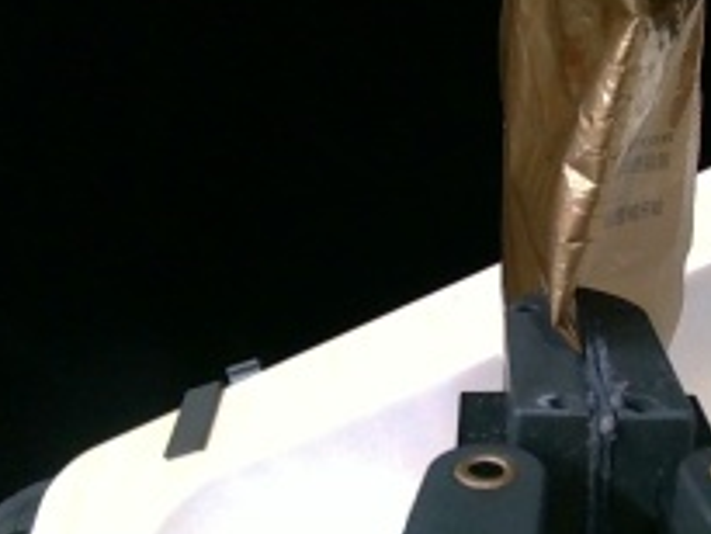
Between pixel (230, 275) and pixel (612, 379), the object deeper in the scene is pixel (230, 275).
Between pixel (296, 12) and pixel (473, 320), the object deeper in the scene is pixel (296, 12).
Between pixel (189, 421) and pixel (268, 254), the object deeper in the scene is pixel (268, 254).
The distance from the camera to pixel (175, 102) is 35.2 in.
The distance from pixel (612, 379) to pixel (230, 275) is 38.2 in.
